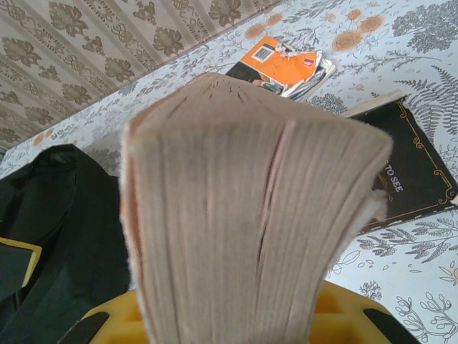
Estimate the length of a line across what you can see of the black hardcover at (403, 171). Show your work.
Actual size ~ 12.8 cm
Endpoints: (384, 104), (417, 216)
Size in the image = sqrt((417 - 384)**2 + (216 - 104)**2) = 117 px
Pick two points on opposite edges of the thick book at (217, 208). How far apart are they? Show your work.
Actual size ~ 5.1 cm
Endpoints: (121, 208), (378, 208)
Size in the image = 378 - 121 = 257 px
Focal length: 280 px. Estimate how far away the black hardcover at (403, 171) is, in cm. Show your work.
Depth = focal length * actual size / size in the image = 280 * 12.8 / 117 = 30.6 cm
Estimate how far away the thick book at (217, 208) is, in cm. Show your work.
Depth = focal length * actual size / size in the image = 280 * 5.1 / 257 = 5.6 cm
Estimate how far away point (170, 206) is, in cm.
4.9
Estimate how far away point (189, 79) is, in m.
0.54
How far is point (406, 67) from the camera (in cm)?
34.8
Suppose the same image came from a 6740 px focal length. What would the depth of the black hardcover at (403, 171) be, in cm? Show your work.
Depth = focal length * actual size / size in the image = 6740 * 12.8 / 117 = 737.4 cm
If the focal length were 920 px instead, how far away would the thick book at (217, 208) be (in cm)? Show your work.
Depth = focal length * actual size / size in the image = 920 * 5.1 / 257 = 18.3 cm
